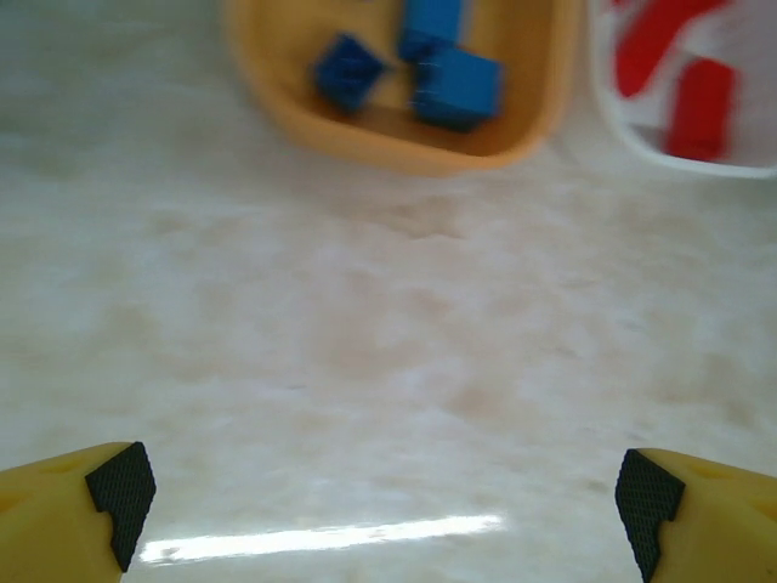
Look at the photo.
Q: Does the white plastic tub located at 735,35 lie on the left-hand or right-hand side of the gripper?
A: right
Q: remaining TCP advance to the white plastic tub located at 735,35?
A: around 31.5 centimetres
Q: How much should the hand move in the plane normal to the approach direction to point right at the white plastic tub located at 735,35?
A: 24.8 centimetres to the right and 9.0 centimetres up
